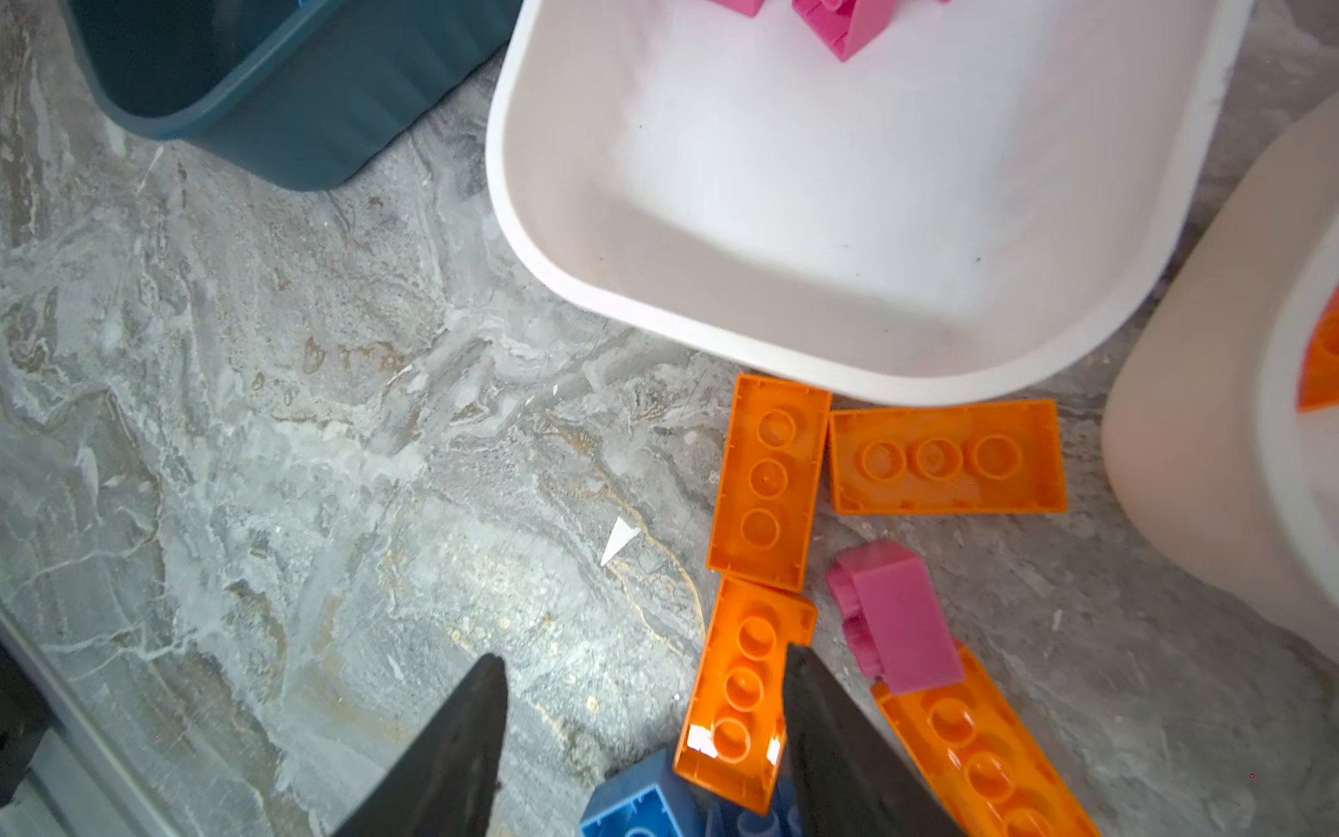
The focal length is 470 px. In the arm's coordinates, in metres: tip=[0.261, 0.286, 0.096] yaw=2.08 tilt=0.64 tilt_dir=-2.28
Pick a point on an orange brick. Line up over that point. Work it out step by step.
Orange brick: at (778, 416)
Where the gripper would land: (687, 583)
Offset right in the picture ~ 0.035 m
Offset up in the picture ~ 0.056 m
Picture right, in the arm's axes = (cos(yaw), sin(yaw)) = (cos(2.08), sin(2.08)) = (-0.487, 0.873)
Picture up, in the arm's axes = (-sin(yaw), cos(yaw)) = (-0.873, -0.487)
Move = offset right * picture right + offset up * picture up = 0.035 * (-0.487, 0.873) + 0.056 * (-0.873, -0.487) = (-0.066, 0.003) m
New position = tip + move = (0.261, 0.286) + (-0.066, 0.003) = (0.195, 0.289) m
Distance to move = sqrt((-0.066)**2 + 0.003**2) = 0.066 m
Lined up already (within 0.02 m)? 0.066 >= 0.02, so no
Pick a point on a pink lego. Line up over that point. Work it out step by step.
Pink lego: at (895, 626)
Where the gripper would land: (687, 583)
Offset right in the picture ~ 0.062 m
Offset up in the picture ~ -0.001 m
Picture right, in the arm's axes = (cos(yaw), sin(yaw)) = (cos(2.08), sin(2.08)) = (-0.487, 0.873)
Picture up, in the arm's axes = (-sin(yaw), cos(yaw)) = (-0.873, -0.487)
Move = offset right * picture right + offset up * picture up = 0.062 * (-0.487, 0.873) + (-0.001) * (-0.873, -0.487) = (-0.029, 0.055) m
New position = tip + move = (0.261, 0.286) + (-0.029, 0.055) = (0.232, 0.341) m
Distance to move = sqrt((-0.029)**2 + 0.055**2) = 0.062 m
Lined up already (within 0.02 m)? 0.062 >= 0.02, so no
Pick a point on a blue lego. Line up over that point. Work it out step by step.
Blue lego: at (639, 803)
Where the gripper would land: (687, 583)
Offset right in the picture ~ -0.014 m
Offset up in the picture ~ -0.062 m
Picture right, in the arm's axes = (cos(yaw), sin(yaw)) = (cos(2.08), sin(2.08)) = (-0.487, 0.873)
Picture up, in the arm's axes = (-sin(yaw), cos(yaw)) = (-0.873, -0.487)
Move = offset right * picture right + offset up * picture up = -0.014 * (-0.487, 0.873) + (-0.062) * (-0.873, -0.487) = (0.061, 0.018) m
New position = tip + move = (0.261, 0.286) + (0.061, 0.018) = (0.322, 0.304) m
Distance to move = sqrt(0.061**2 + 0.018**2) = 0.064 m
Lined up already (within 0.02 m)? 0.064 >= 0.02, so no
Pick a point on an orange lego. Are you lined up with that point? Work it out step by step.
Orange lego: at (732, 742)
Where the gripper would land: (687, 583)
Offset right in the picture ~ 0.016 m
Offset up in the picture ~ -0.045 m
Picture right, in the arm's axes = (cos(yaw), sin(yaw)) = (cos(2.08), sin(2.08)) = (-0.487, 0.873)
Picture up, in the arm's axes = (-sin(yaw), cos(yaw)) = (-0.873, -0.487)
Move = offset right * picture right + offset up * picture up = 0.016 * (-0.487, 0.873) + (-0.045) * (-0.873, -0.487) = (0.031, 0.036) m
New position = tip + move = (0.261, 0.286) + (0.031, 0.036) = (0.292, 0.322) m
Distance to move = sqrt(0.031**2 + 0.036**2) = 0.048 m
Lined up (within 0.02 m)? 0.048 >= 0.02, so no
